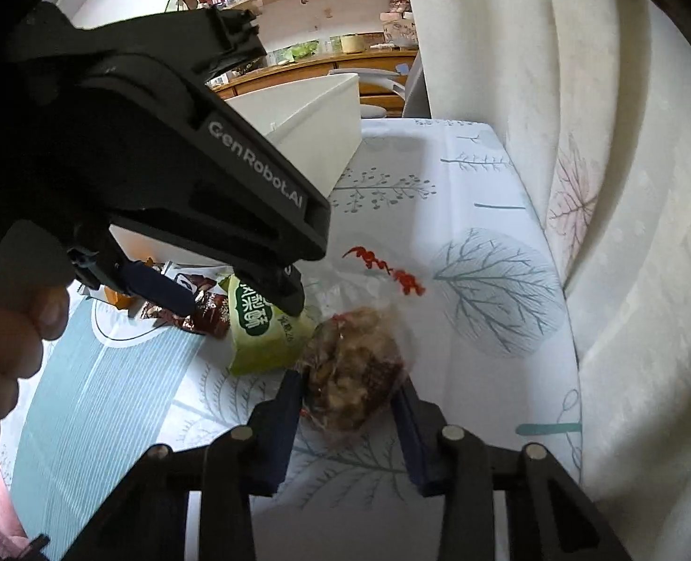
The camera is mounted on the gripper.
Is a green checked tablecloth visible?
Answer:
no
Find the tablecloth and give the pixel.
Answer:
x=463, y=206
